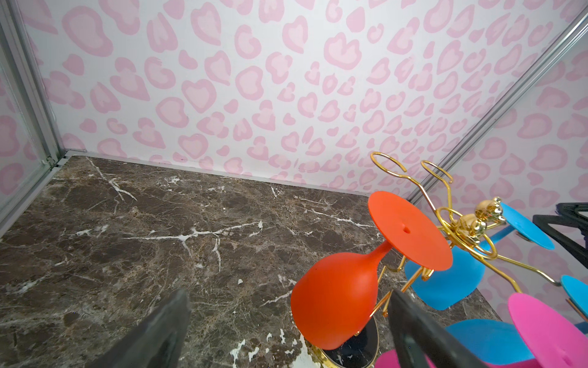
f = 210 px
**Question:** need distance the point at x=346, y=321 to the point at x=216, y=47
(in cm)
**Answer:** The distance is about 49.9 centimetres.

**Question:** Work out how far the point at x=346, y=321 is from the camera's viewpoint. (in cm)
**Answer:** It's roughly 21.2 centimetres from the lens.

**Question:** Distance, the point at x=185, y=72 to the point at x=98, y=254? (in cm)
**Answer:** Straight line: 36.4 centimetres.

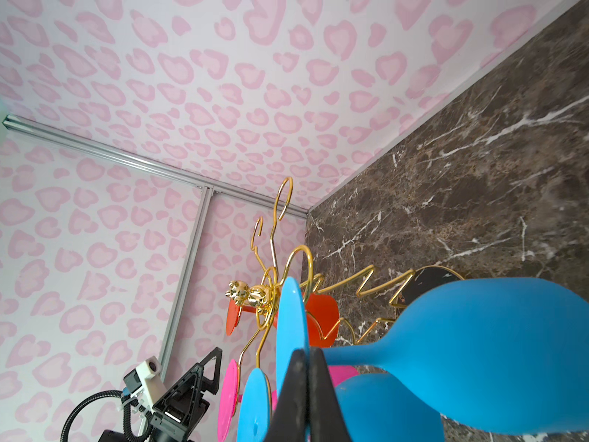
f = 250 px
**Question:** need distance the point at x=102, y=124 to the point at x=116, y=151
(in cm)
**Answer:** The distance is about 10.0 centimetres.

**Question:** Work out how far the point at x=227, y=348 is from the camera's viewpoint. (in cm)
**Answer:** It's roughly 82.4 centimetres from the lens.

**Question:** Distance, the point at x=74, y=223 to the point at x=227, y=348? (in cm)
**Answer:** Straight line: 58.0 centimetres.

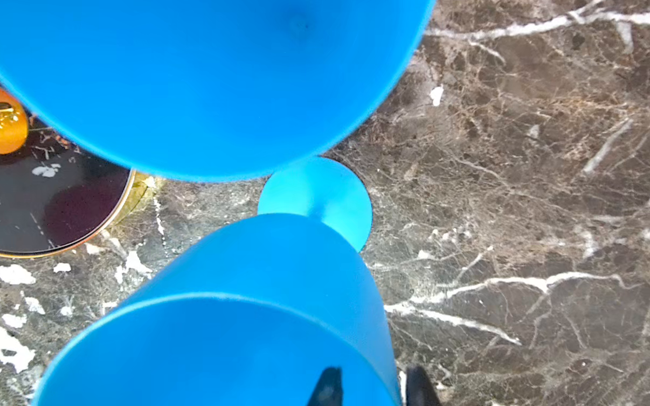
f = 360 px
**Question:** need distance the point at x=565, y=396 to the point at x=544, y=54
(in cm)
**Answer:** The distance is about 24.4 centimetres.

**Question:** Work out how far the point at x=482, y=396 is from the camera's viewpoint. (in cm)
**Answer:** It's roughly 27.6 centimetres from the lens.

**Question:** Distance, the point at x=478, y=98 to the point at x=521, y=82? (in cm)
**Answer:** Straight line: 2.8 centimetres.

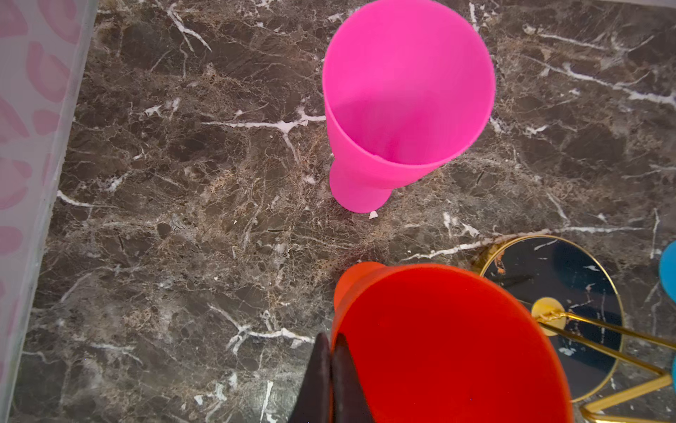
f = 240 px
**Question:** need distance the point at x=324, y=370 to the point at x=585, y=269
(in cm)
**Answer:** The distance is about 31.8 centimetres.

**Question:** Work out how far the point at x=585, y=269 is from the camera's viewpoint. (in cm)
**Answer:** It's roughly 24.5 centimetres from the lens.

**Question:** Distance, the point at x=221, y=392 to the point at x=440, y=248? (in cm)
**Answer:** Straight line: 27.7 centimetres.

